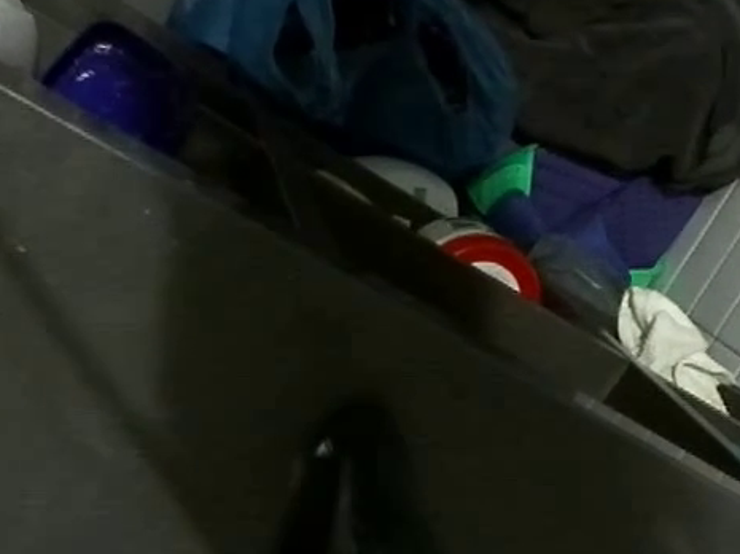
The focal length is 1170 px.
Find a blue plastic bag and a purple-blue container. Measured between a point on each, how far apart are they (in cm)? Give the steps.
Blue plastic bag: pixel (307, 2), depth ≈ 88.6 cm
Purple-blue container: pixel (116, 78), depth ≈ 59.2 cm
Gap in the image plane ≈ 14.4 cm
Depth gap = 88.6 − 59.2 = 29.4 cm
Straight-line distance = √(gap in the image plane² + depth gap²) = √(14.4² + 29.4²) = 32.7 cm
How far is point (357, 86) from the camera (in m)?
1.06
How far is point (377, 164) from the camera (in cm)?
108.5
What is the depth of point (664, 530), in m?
0.42
